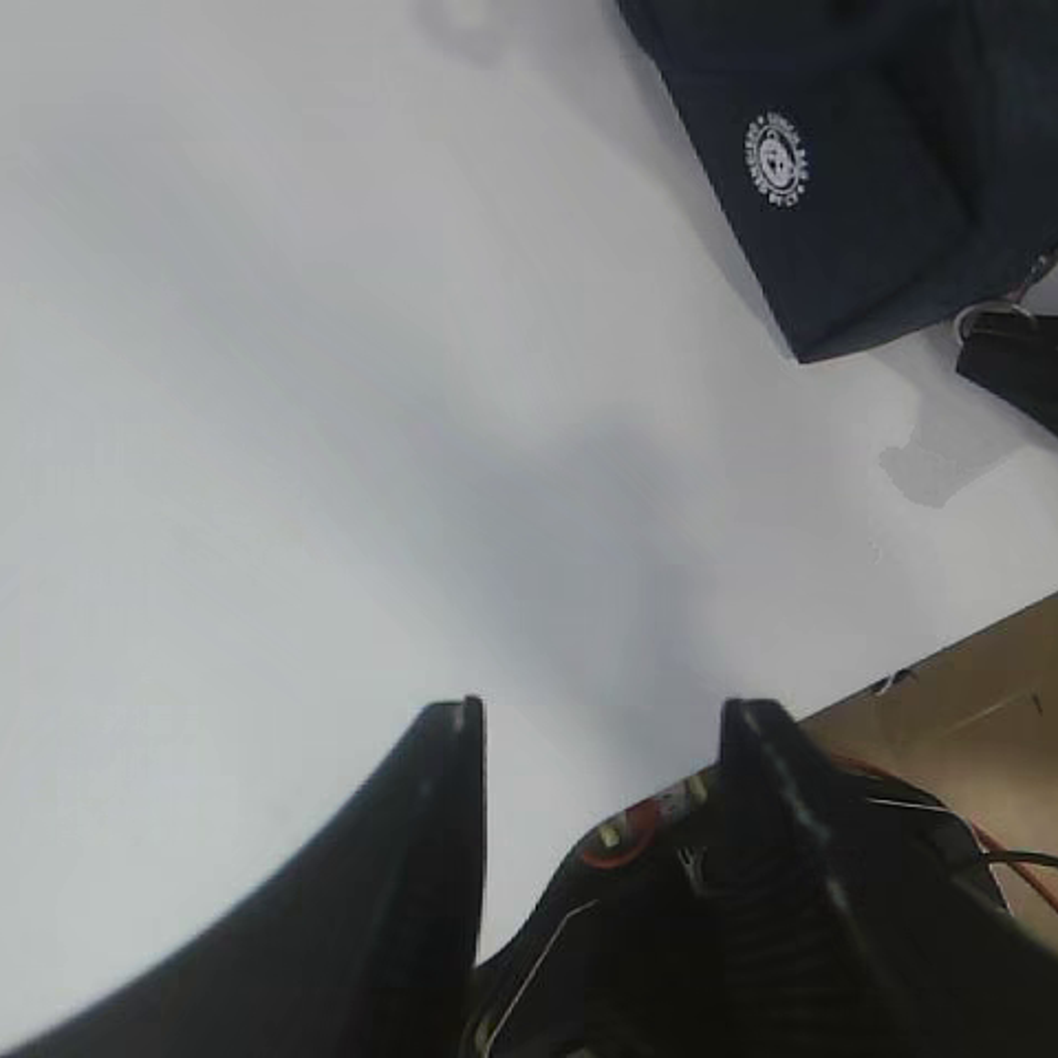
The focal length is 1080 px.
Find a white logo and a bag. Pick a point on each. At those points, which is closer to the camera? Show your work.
White logo: pixel (776, 164), depth: about 35.8 cm
Bag: pixel (909, 155), depth: about 30.1 cm
Comparison: 30.1 < 35.8
Closer: bag
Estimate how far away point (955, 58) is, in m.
0.271
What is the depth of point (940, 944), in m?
0.073
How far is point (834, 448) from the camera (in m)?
0.421
